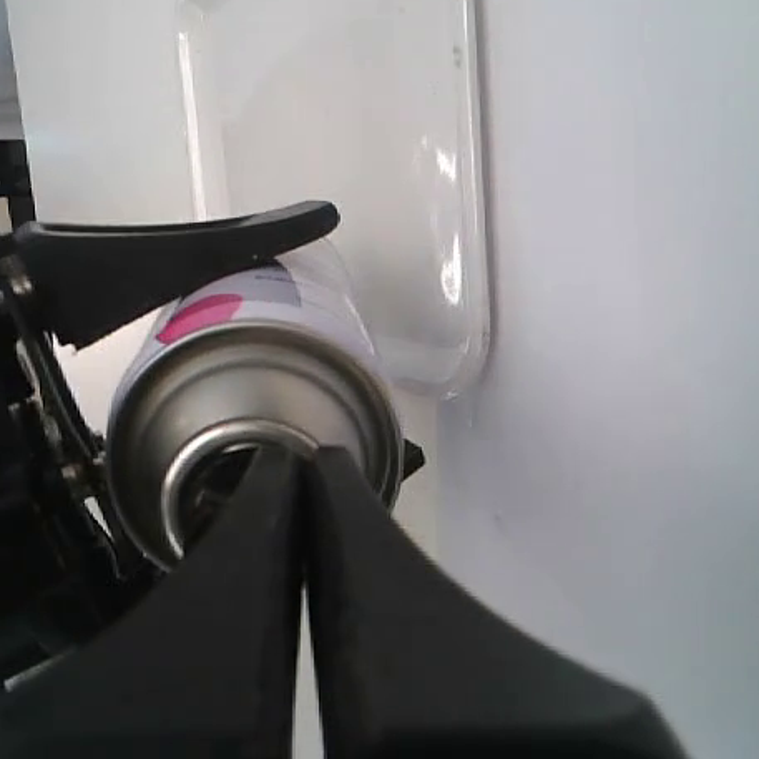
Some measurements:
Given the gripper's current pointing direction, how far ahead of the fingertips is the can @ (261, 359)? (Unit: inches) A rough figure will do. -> about 1 in
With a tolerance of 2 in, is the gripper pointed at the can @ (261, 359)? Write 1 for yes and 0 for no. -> 1
